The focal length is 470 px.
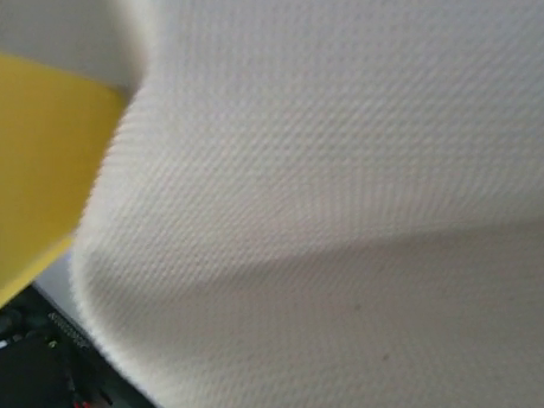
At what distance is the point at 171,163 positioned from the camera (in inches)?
3.10

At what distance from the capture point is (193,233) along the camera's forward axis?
0.259ft

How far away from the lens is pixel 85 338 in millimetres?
331

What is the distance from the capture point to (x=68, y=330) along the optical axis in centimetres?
33.9

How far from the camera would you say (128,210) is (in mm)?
79
